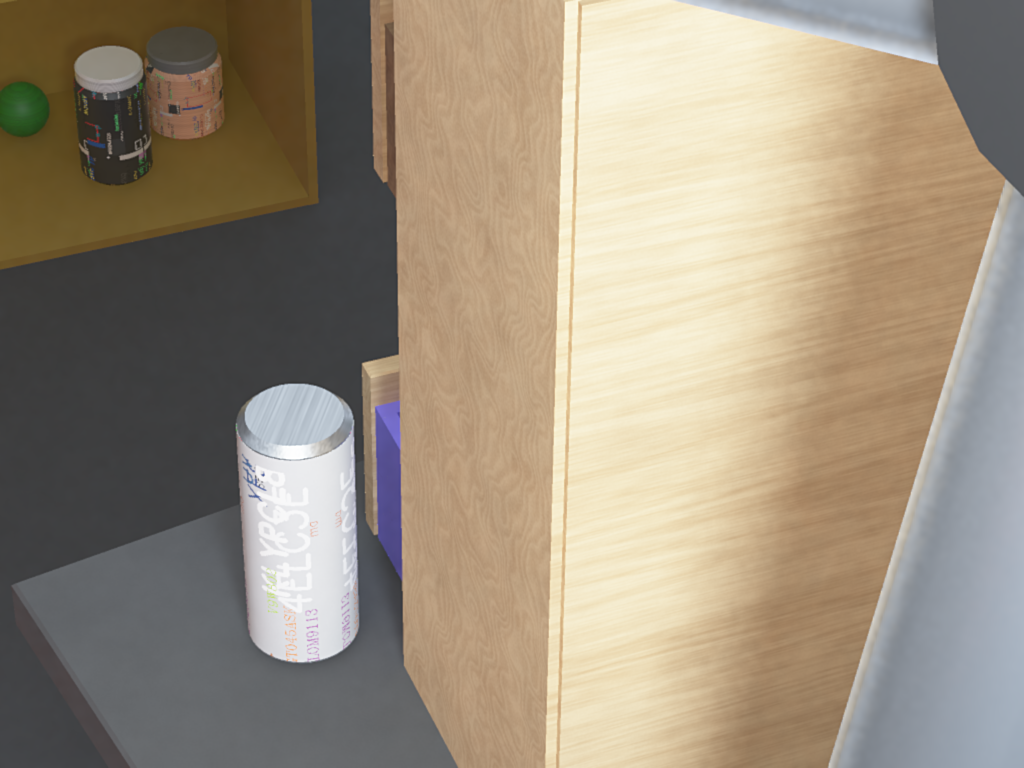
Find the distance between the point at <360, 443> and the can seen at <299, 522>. 4.4 feet
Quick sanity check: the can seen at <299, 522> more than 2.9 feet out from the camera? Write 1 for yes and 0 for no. 1
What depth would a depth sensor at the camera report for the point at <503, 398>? 3.8 feet
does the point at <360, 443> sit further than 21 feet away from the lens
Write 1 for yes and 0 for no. 0
